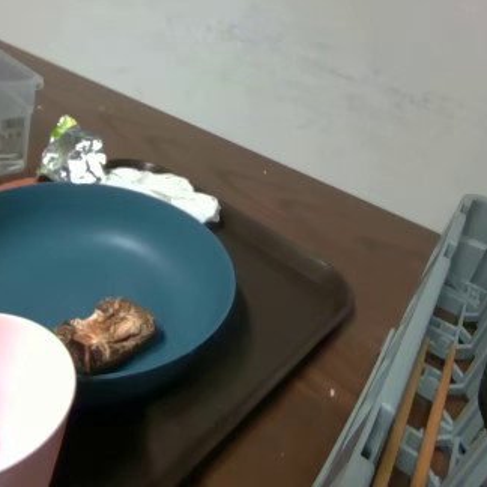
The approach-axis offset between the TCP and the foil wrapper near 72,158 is 0.377 meters.
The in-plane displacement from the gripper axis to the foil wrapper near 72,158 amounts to 0.157 meters left and 0.075 meters down.
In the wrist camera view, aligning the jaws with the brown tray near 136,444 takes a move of 0.054 meters left and 0.154 meters down.
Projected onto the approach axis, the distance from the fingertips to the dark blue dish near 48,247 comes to 0.264 meters.
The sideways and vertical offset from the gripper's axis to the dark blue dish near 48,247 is 0.146 meters left and 0.111 meters down.
